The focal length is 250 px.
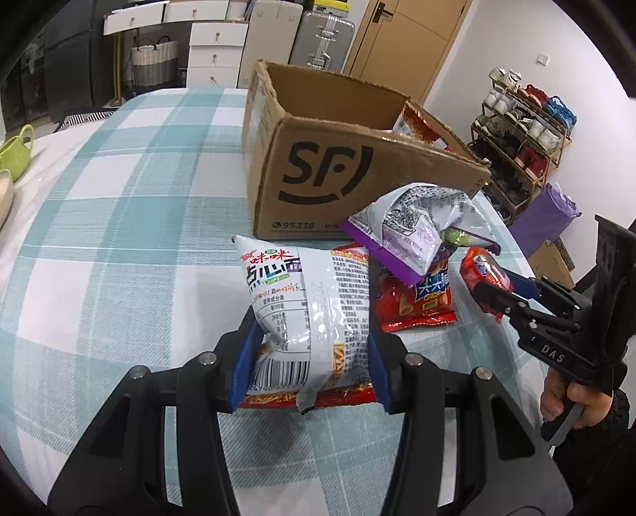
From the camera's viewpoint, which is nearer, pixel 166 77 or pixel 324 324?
pixel 324 324

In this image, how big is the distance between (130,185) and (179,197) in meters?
0.062

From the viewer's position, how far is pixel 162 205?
0.592 ft

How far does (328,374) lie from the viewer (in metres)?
0.089

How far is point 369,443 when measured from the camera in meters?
0.111

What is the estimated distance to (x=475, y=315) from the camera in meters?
0.193

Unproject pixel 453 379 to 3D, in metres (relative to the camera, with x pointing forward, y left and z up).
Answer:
(0.065, -0.049, -0.046)

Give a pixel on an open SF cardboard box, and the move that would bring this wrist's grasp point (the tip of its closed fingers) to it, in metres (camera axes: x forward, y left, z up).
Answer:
(326, 174), offset (0.012, -0.009, 0.079)

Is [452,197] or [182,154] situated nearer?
[452,197]

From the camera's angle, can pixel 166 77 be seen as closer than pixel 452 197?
No

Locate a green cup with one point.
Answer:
[15, 155]

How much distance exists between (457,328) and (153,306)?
0.237 m

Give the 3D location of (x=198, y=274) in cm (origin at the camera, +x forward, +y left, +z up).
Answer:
(15.4, 7.7, -1.8)

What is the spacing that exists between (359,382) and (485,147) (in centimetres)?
197.5

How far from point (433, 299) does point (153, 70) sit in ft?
5.884

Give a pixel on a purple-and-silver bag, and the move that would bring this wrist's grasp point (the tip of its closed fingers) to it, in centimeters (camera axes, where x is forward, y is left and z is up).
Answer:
(413, 230), offset (-1.3, -5.3, 4.4)

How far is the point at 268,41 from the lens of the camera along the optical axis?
3.470ft

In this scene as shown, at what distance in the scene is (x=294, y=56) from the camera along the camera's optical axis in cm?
117.8

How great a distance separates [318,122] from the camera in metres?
0.113

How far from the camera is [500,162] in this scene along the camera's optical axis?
1272 mm

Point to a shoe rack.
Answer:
(521, 134)

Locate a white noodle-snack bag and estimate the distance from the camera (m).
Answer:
(306, 310), 0.094 m
